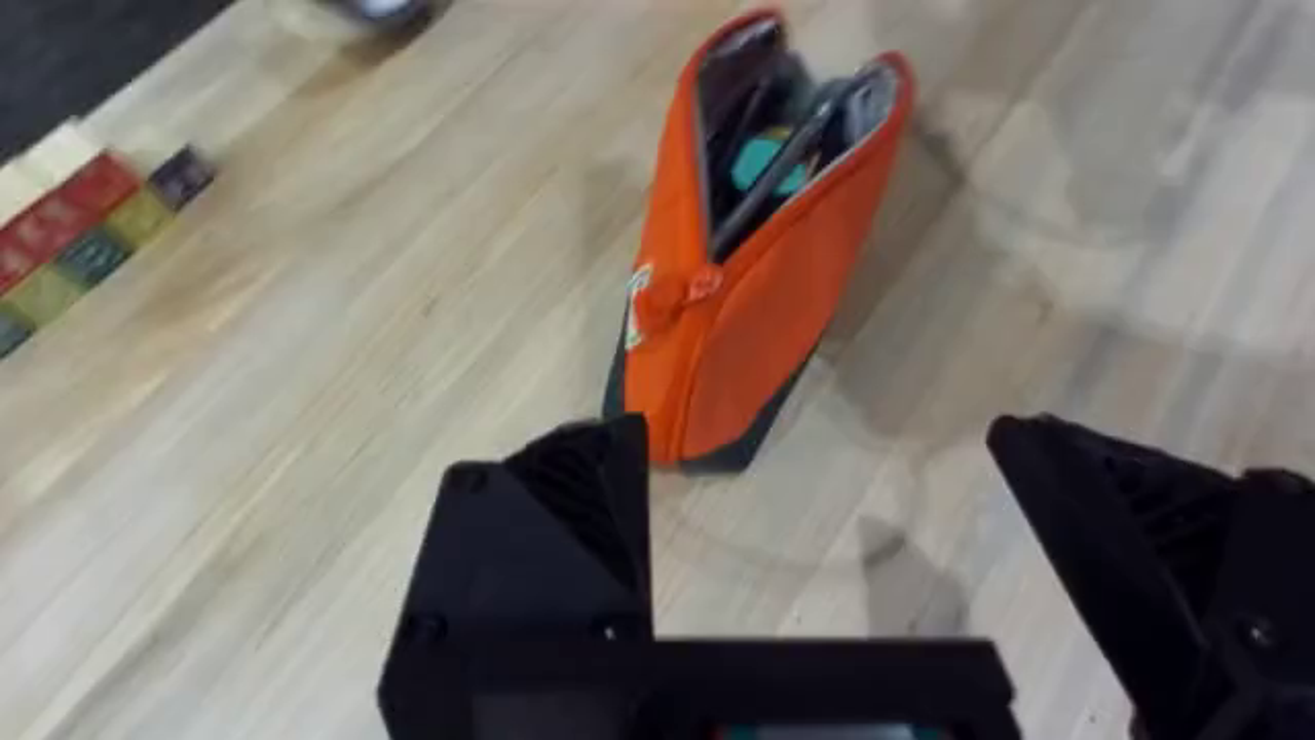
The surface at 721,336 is 82 millimeters above the work surface.
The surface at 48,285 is 18 millimeters above the work surface.
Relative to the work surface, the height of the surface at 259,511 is 0 millimeters.
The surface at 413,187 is 0 millimeters above the work surface.
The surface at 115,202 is 31 millimeters above the work surface.
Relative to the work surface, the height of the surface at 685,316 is 87 millimeters.
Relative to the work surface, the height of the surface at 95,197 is 41 millimeters.
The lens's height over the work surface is 348 millimeters.
